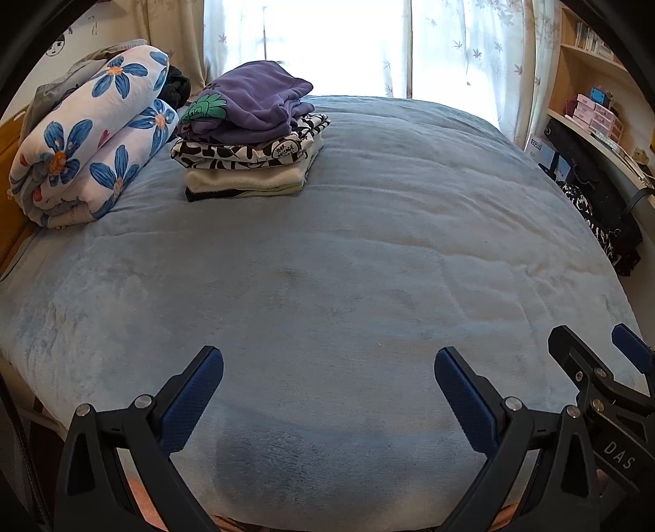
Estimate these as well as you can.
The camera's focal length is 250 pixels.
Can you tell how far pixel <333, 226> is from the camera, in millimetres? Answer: Roughly 372 mm.
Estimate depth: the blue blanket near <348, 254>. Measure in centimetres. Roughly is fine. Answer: Looks like 33 cm.
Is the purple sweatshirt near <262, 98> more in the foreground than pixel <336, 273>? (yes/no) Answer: No
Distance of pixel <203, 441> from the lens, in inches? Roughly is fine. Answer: I'd estimate 7 in.
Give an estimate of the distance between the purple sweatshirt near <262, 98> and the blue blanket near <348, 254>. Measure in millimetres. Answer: Roughly 399 mm in a straight line.
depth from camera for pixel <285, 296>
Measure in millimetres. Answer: It's 286 mm away.
